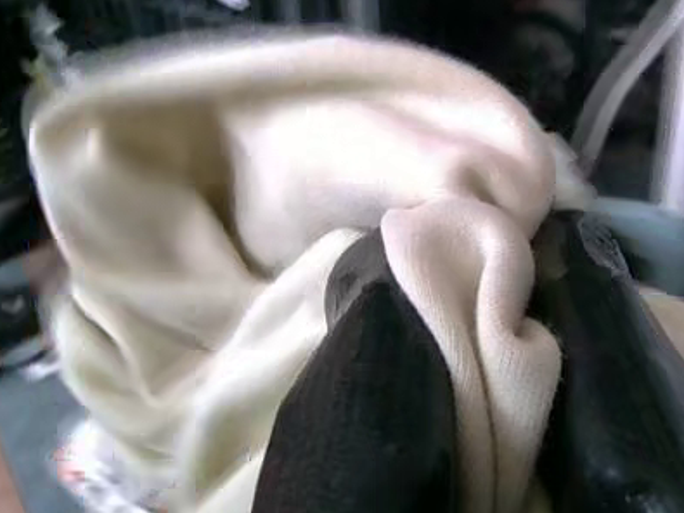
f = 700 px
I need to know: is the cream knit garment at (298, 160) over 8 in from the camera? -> no
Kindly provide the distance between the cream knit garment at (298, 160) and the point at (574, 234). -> 4.2 cm
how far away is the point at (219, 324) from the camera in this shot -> 12.3 cm
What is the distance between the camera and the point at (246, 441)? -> 10.2 cm
